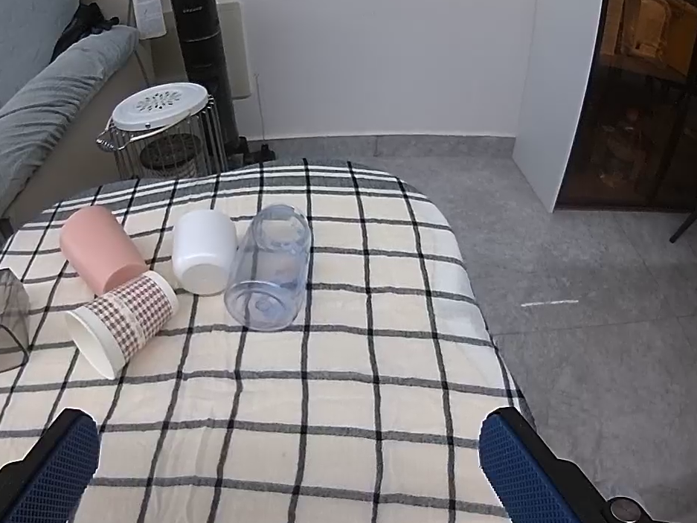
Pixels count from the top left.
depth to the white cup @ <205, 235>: 441 mm
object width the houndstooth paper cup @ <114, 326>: 60 mm
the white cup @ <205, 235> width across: 63 mm
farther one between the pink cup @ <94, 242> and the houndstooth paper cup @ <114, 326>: the pink cup
